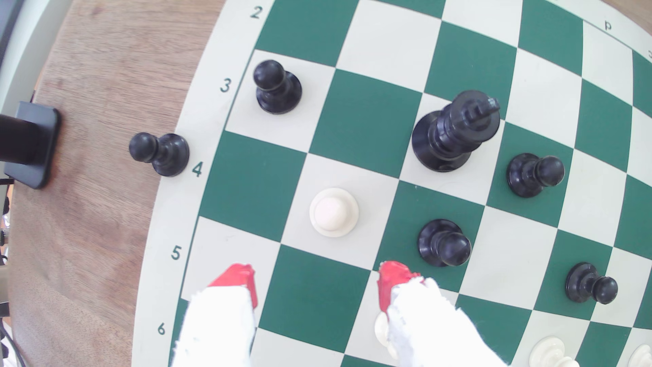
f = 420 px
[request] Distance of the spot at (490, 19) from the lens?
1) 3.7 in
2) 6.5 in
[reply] 2)
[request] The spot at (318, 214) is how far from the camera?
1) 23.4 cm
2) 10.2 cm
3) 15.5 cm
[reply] 3)
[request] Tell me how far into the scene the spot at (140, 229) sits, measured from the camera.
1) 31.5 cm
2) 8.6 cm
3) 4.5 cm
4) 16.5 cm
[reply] 4)
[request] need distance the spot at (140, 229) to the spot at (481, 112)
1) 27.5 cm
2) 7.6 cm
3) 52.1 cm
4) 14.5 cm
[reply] 4)
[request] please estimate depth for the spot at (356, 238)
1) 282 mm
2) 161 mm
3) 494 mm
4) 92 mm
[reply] 2)
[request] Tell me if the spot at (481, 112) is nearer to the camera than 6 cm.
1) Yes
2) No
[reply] 2)
